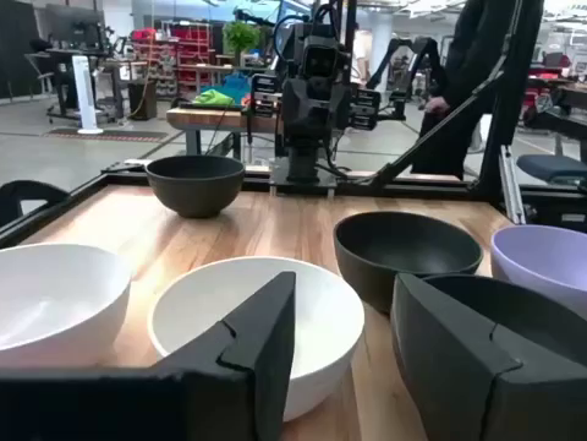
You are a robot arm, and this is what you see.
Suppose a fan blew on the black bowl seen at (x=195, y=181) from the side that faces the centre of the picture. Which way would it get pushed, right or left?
left
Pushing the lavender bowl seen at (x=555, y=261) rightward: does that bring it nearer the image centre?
no
